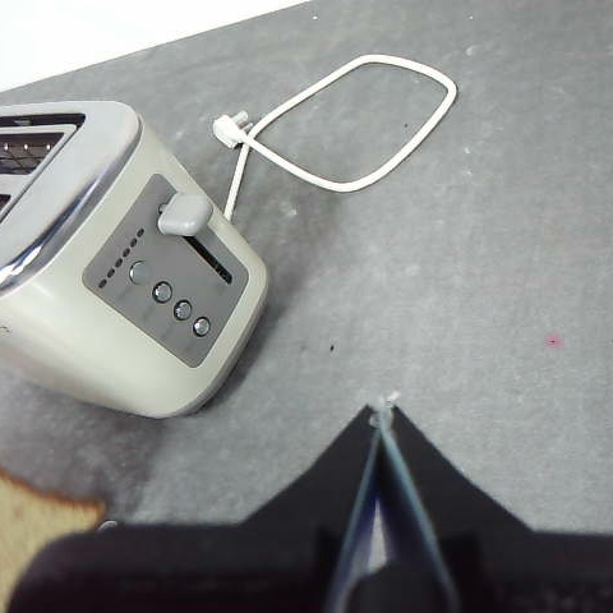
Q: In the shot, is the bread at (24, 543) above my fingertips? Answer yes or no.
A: No.
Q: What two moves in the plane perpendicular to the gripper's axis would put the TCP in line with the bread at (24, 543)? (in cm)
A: Left by 24.8 cm; down by 22.1 cm.
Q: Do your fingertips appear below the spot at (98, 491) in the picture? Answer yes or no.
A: No.
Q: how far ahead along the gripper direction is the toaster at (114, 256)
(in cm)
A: Roughly 20.3 cm.
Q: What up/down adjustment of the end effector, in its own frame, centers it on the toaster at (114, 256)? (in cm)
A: Down by 2.1 cm.
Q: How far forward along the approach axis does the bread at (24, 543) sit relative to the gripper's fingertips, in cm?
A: Roughly 19.2 cm.
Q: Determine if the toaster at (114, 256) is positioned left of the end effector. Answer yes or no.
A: Yes.
